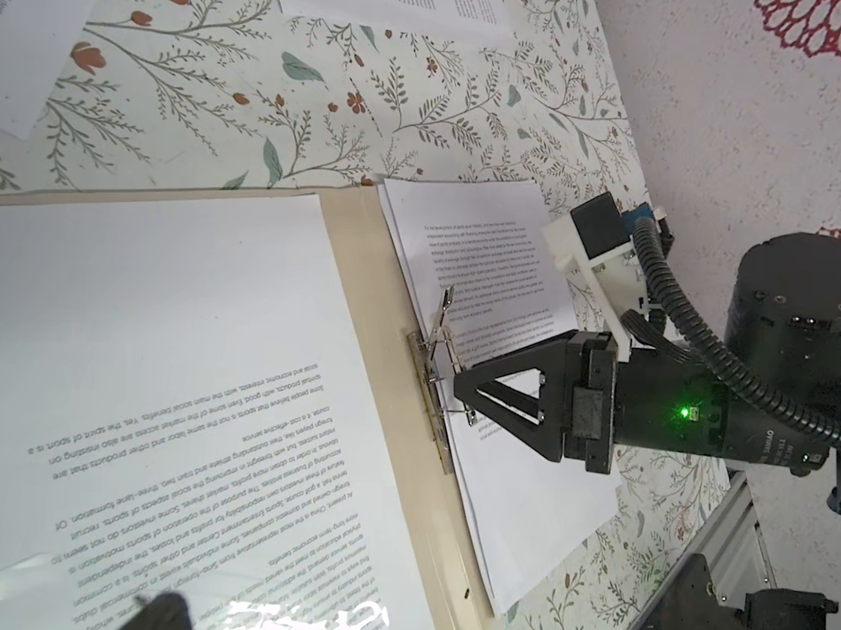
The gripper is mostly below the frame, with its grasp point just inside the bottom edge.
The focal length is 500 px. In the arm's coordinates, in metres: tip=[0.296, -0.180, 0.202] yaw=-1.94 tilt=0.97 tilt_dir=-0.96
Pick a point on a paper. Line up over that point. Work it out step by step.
Paper: at (136, 416)
Going straight down, the gripper lands at: (164, 546)
Offset right in the picture ~ -0.021 m
Offset up in the picture ~ 0.057 m
Picture right, in the arm's axes = (cos(yaw), sin(yaw)) = (cos(-1.94), sin(-1.94)) = (-0.361, -0.933)
Picture up, in the arm's axes = (-sin(yaw), cos(yaw)) = (0.933, -0.361)
Move = offset right * picture right + offset up * picture up = -0.021 * (-0.361, -0.933) + 0.057 * (0.933, -0.361) = (0.061, -0.001) m
New position = tip + move = (0.296, -0.180) + (0.061, -0.001) = (0.357, -0.181) m
Length of the move = sqrt(0.061**2 + (-0.001)**2) = 0.061 m
Lined up already (within 0.02 m)? 0.061 >= 0.02, so no
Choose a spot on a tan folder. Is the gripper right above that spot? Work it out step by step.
Tan folder: at (371, 272)
Going straight down, the gripper lands at: (164, 546)
Offset right in the picture ~ 0.109 m
Offset up in the picture ~ 0.162 m
Picture right, in the arm's axes = (cos(yaw), sin(yaw)) = (cos(-1.94), sin(-1.94)) = (-0.361, -0.933)
Picture up, in the arm's axes = (-sin(yaw), cos(yaw)) = (0.933, -0.361)
Move = offset right * picture right + offset up * picture up = 0.109 * (-0.361, -0.933) + 0.162 * (0.933, -0.361) = (0.112, -0.160) m
New position = tip + move = (0.296, -0.180) + (0.112, -0.160) = (0.408, -0.340) m
Length of the move = sqrt(0.112**2 + (-0.160)**2) = 0.195 m
Lined up (within 0.02 m)? 0.195 >= 0.02, so no
